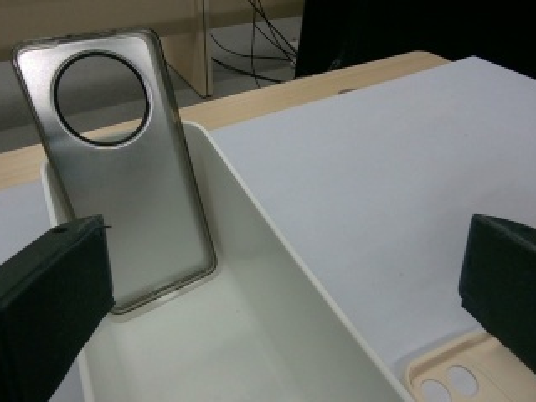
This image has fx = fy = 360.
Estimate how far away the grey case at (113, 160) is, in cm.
21.7
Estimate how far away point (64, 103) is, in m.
1.781
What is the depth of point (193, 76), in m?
1.847
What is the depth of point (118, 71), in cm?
206.5
